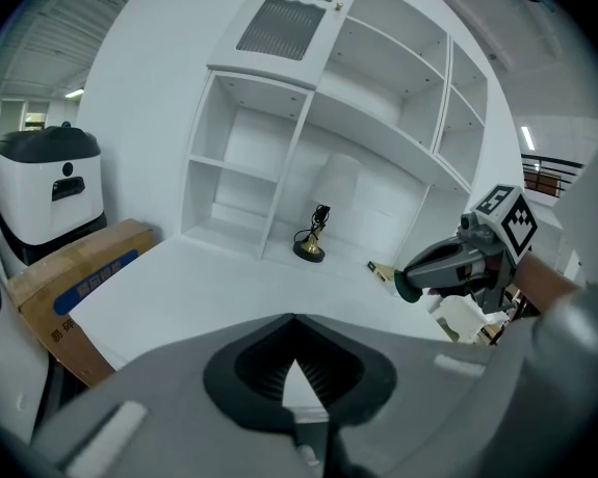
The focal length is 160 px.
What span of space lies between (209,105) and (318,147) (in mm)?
416

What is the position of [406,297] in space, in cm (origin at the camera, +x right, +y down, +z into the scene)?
(14.3, 7.8, 18.1)

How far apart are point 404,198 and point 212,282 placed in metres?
0.852

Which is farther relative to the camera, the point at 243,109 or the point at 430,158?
the point at 243,109

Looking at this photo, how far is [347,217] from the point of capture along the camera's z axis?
69.7 cm

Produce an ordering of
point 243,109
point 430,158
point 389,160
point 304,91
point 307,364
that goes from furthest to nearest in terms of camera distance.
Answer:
point 389,160, point 243,109, point 430,158, point 304,91, point 307,364

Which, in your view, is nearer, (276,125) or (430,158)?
(430,158)

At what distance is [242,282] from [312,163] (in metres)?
0.513

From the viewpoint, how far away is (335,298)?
431 millimetres

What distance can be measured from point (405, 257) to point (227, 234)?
0.835m

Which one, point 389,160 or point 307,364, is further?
point 389,160

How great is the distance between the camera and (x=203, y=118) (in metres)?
0.319

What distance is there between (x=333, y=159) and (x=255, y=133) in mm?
332

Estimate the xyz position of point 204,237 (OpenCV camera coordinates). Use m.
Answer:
(-0.307, -0.005, 0.462)

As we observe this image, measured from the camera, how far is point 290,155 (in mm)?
363

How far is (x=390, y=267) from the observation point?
77.6cm

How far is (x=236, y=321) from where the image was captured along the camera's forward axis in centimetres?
26.0

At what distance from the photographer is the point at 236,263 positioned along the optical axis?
0.424 m

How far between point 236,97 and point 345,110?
1.168 feet

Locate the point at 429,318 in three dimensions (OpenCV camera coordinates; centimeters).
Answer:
(51.2, 31.2, 48.1)

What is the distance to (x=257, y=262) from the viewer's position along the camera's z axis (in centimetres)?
46.6

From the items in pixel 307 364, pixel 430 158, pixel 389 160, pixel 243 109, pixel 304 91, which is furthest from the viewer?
pixel 389 160

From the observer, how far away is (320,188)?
0.489 metres
